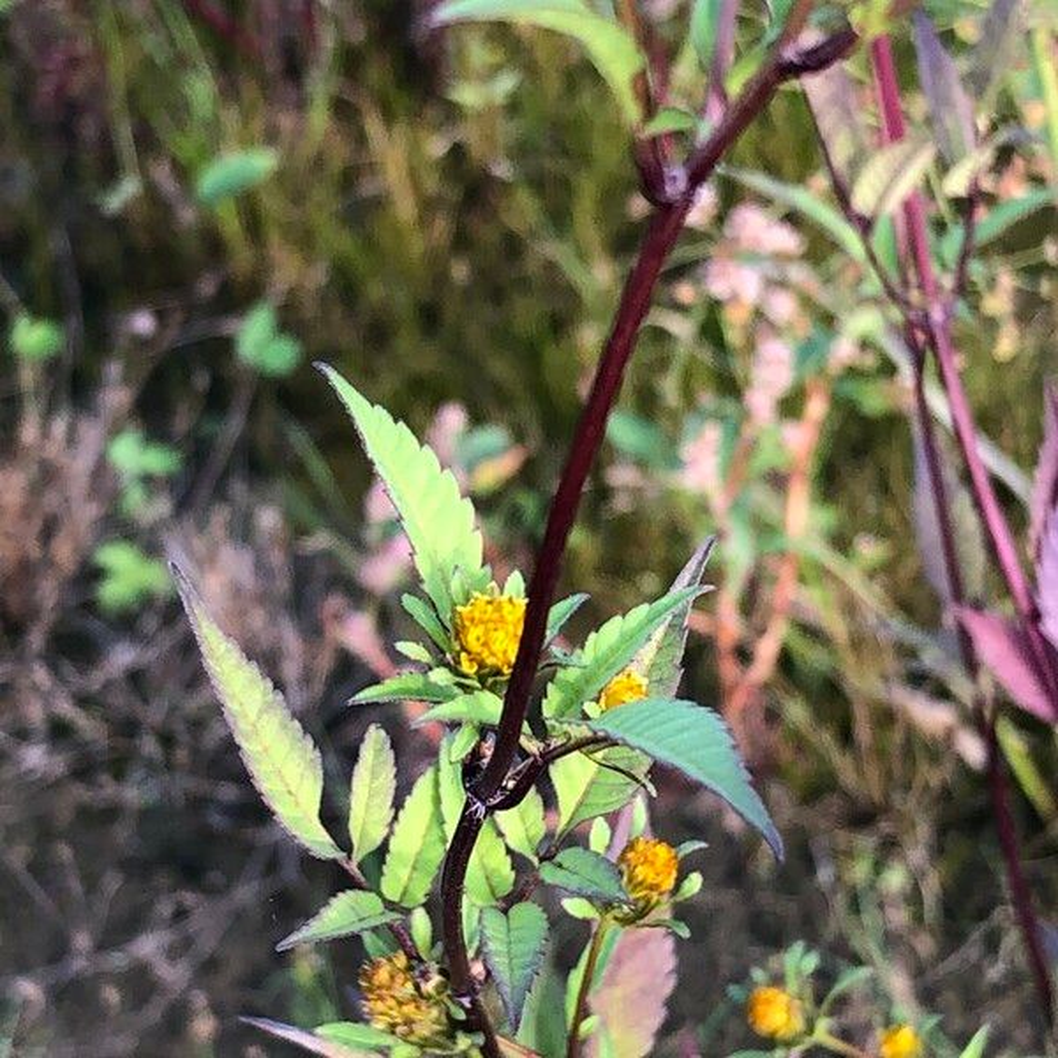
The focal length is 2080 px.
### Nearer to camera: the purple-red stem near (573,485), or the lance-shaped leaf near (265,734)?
the purple-red stem

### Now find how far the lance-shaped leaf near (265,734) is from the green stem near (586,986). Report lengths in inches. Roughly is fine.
roughly 2 in

